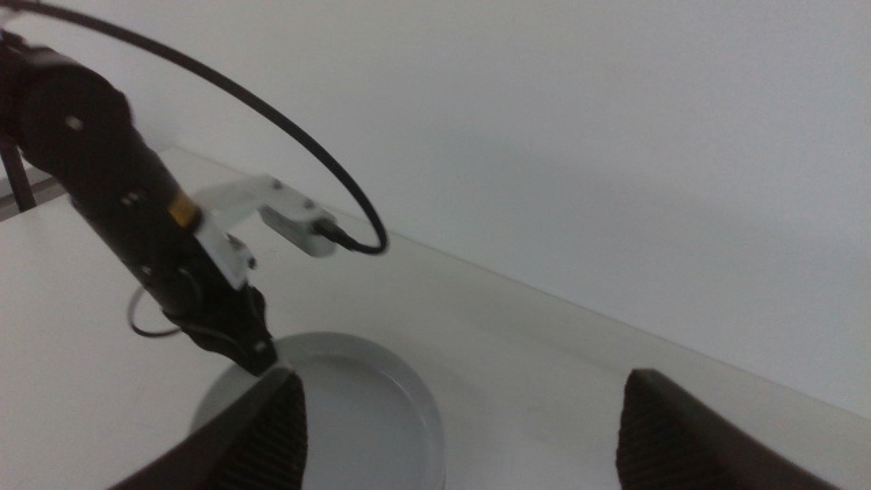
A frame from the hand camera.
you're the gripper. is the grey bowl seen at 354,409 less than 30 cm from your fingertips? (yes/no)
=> no
